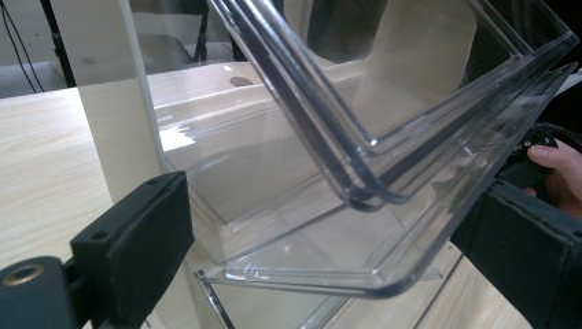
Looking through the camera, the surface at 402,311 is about 24.9 cm away.
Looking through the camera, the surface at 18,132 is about 33.0 cm away.
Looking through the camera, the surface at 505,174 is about 31.7 cm away.
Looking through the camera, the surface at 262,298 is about 23.7 cm away.
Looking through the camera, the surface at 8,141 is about 31.7 cm away.
